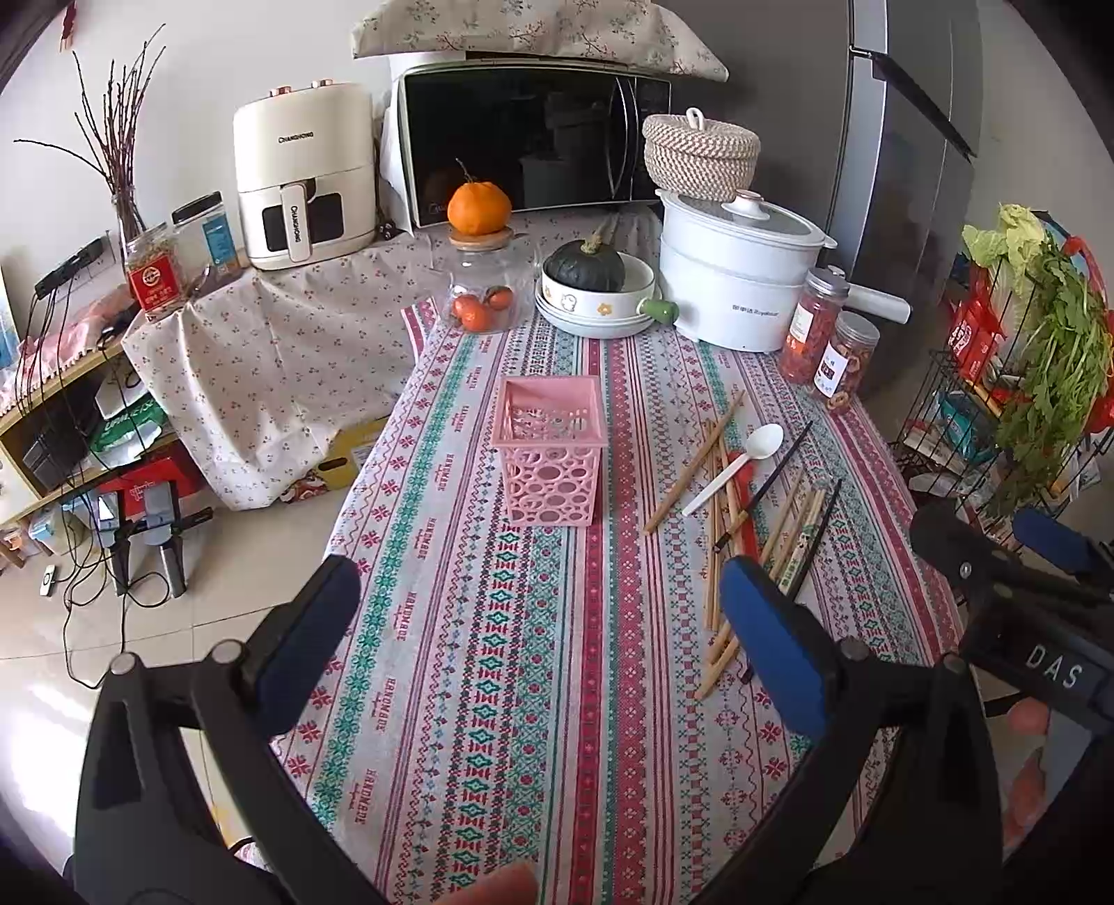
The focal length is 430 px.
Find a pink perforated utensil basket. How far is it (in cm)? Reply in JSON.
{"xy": [547, 457], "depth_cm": 28.5}
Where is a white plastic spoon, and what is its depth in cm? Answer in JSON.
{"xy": [737, 459], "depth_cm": 37.5}
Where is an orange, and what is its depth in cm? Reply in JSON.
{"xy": [480, 209], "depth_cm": 46.0}
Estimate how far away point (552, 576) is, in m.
0.31
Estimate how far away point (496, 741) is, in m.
0.22
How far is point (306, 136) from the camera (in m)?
0.42
